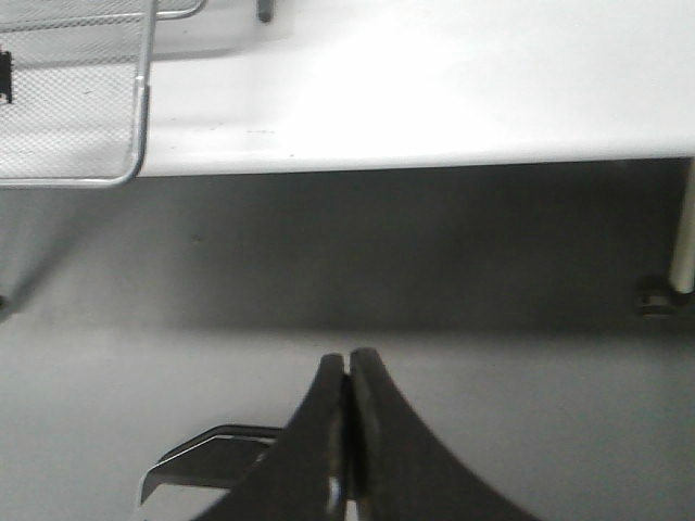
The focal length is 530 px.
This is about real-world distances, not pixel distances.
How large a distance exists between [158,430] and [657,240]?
1089 mm

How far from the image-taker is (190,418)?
1.132 m

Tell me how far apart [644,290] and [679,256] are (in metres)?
0.140

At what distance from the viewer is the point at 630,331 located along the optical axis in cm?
102.9

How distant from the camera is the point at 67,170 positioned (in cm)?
40.6

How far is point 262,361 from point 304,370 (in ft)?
0.309

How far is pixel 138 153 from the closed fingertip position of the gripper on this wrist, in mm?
216

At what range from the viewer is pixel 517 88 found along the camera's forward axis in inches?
14.34

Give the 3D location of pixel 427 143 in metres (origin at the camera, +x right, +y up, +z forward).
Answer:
(0.057, 0.071, 0.366)

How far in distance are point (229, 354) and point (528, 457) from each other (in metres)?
0.629

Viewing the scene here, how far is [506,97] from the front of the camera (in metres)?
0.364

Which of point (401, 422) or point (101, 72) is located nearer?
point (401, 422)

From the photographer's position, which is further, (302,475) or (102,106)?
(102,106)

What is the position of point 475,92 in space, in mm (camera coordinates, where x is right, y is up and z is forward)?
(90, 107, 369)

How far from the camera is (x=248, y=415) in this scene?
3.649 ft

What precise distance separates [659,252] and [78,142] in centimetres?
104.6

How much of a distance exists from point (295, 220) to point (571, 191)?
1.935ft

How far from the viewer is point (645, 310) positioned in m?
1.033

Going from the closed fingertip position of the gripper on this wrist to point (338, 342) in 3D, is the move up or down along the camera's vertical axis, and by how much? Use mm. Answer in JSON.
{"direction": "down", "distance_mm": 166}

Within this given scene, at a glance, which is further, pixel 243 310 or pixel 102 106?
pixel 243 310

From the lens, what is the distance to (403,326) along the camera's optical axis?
3.628ft

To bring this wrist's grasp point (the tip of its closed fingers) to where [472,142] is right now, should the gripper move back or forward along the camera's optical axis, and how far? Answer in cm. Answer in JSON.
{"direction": "forward", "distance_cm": 24.4}

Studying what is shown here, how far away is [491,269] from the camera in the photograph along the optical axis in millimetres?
1104

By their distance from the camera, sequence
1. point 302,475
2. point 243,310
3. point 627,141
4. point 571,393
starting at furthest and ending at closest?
point 243,310 → point 571,393 → point 627,141 → point 302,475

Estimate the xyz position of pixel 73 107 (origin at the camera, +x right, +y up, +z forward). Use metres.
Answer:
(-0.211, 0.109, 0.420)

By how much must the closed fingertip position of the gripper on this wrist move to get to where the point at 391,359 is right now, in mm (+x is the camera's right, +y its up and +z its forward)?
(94, -197, 976)

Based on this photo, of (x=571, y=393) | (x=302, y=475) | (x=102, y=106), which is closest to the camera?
(x=302, y=475)
